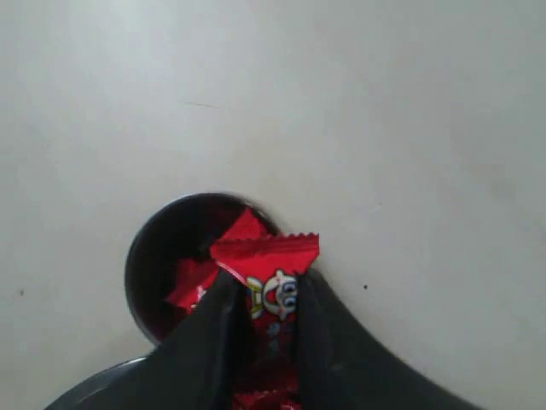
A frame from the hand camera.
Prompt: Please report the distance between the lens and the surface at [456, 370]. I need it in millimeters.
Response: Looks like 227 millimeters.

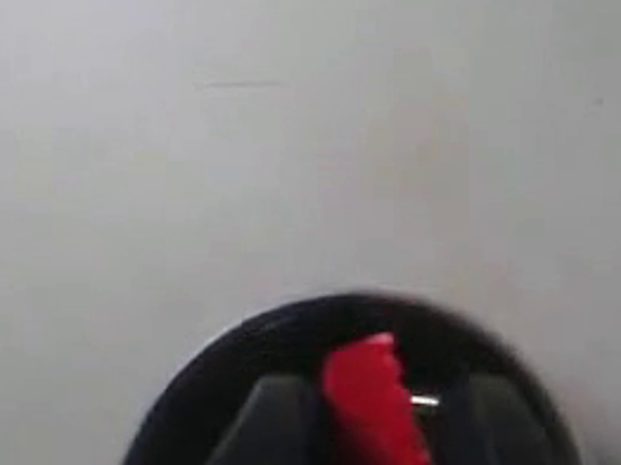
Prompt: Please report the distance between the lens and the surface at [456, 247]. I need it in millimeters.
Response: Looks like 246 millimeters.

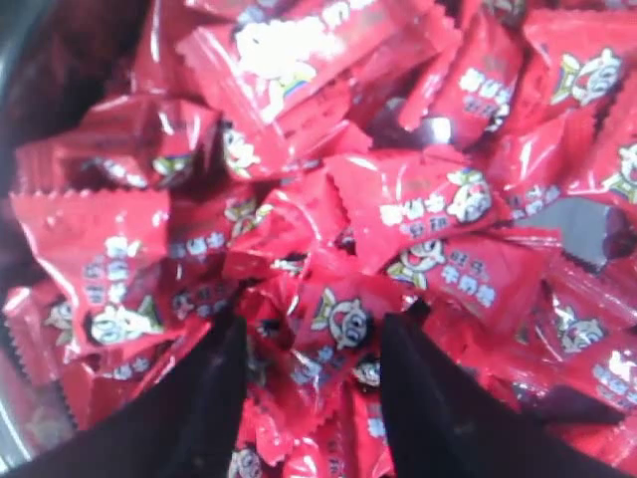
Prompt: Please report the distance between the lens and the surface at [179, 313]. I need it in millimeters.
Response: Looks like 125 millimeters.

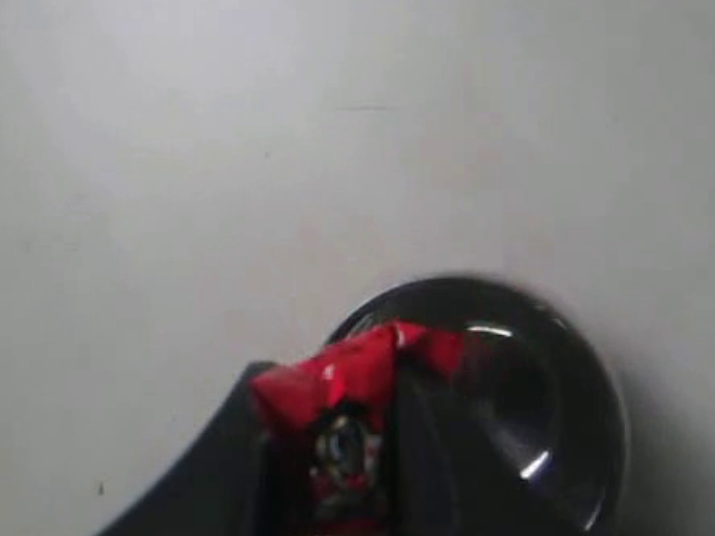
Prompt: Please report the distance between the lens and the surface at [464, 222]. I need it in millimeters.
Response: Looks like 248 millimeters.

